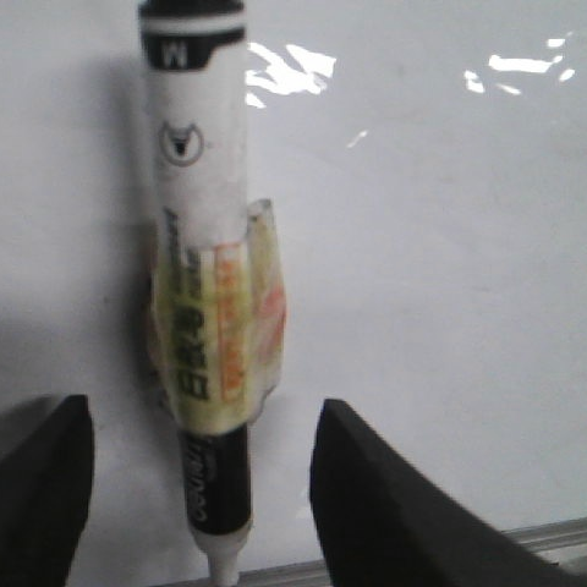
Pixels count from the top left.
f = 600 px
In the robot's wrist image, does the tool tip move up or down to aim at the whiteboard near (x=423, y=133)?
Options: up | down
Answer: up
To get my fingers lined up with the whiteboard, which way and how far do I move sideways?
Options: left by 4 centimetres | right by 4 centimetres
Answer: right by 4 centimetres
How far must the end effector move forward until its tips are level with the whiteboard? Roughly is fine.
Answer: 3 centimetres
